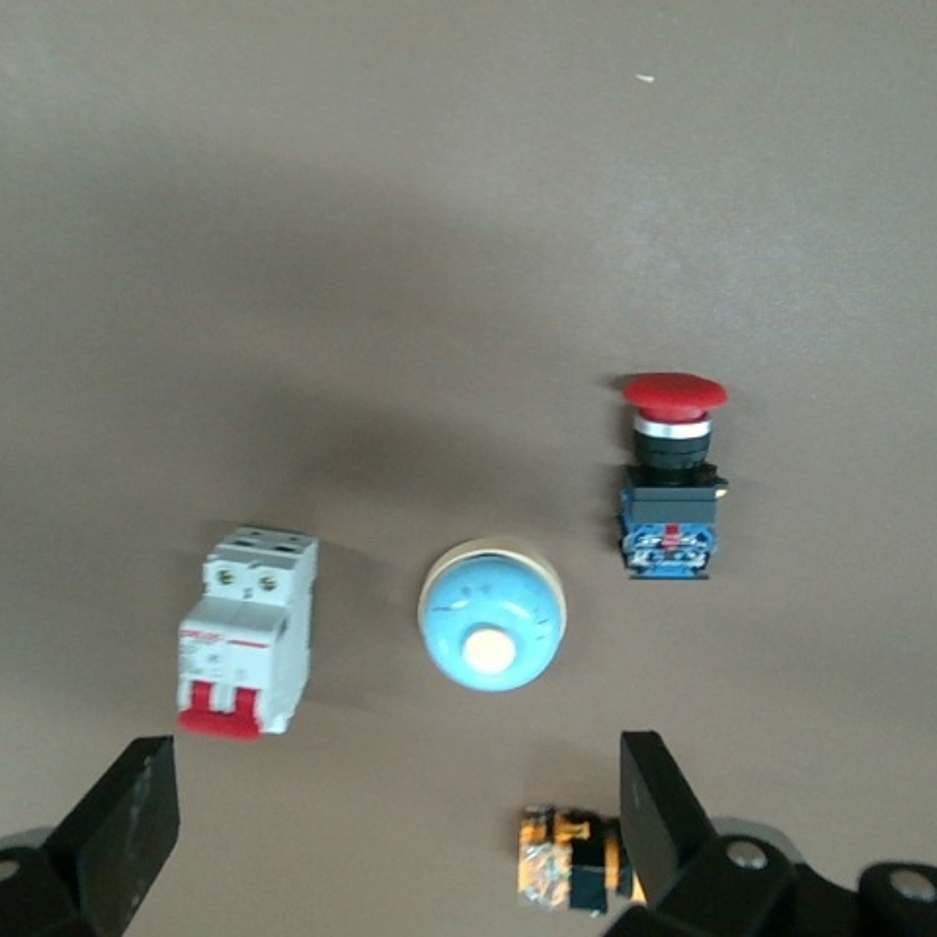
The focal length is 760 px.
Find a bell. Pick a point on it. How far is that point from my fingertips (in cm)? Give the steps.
Where the fingertips would meet: pixel (397, 746), depth: about 16.4 cm
Bell: pixel (490, 615), depth: about 30.4 cm
Ahead = object depth - fingertip depth = 30.4 - 16.4 = 14.0 cm
Right of the fingertips: about 2.8 cm
Down from the fingertips: about -0.2 cm
Straight-line distance = sqrt(ahead^2 + right^2 + down^2) = sqrt(14.0^2 + 2.8^2 + (-0.2)^2) = 14.3 cm
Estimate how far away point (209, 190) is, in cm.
30.2
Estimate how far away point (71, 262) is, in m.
0.315
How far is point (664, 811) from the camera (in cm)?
11.8
